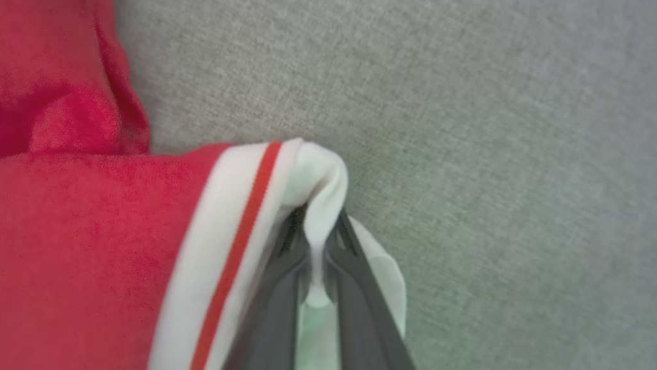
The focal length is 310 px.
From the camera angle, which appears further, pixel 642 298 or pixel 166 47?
pixel 642 298

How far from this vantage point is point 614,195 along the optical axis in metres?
0.117

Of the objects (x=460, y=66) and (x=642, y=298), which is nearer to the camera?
(x=460, y=66)

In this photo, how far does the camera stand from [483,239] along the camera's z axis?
0.109 metres

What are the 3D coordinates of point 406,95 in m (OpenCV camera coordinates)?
(0.025, -0.028, 0.100)

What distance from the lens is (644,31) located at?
0.116 m

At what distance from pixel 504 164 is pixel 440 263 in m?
0.040

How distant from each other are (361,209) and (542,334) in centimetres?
8.7

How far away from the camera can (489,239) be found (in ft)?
0.358

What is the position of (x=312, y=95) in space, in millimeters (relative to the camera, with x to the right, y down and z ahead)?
(-5, -27, 95)

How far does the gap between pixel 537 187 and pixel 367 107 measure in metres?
0.067

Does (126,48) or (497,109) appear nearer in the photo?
(126,48)

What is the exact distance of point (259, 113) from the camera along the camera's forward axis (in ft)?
0.304

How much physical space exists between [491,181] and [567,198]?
3.1cm

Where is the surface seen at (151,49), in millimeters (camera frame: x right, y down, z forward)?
(-51, -39, 86)

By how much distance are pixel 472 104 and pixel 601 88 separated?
0.052m

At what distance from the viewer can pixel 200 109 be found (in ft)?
0.294

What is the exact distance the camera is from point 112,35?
84 mm

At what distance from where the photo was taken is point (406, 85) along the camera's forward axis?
0.100 metres

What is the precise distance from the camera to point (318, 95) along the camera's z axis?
0.095 m

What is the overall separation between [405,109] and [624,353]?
0.139 meters
